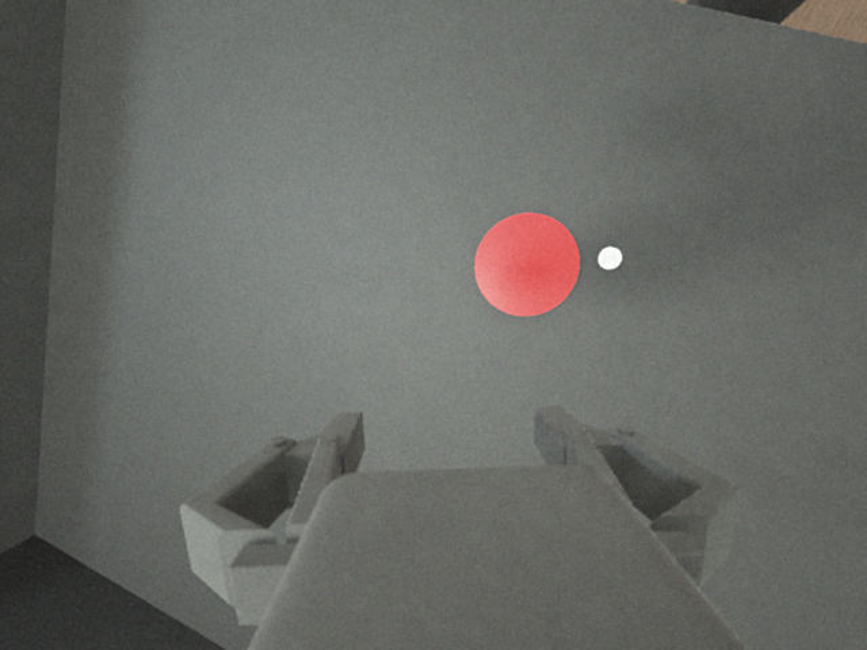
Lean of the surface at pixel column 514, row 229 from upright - 90 degrees
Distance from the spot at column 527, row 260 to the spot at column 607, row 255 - 7cm
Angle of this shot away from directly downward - 16 degrees
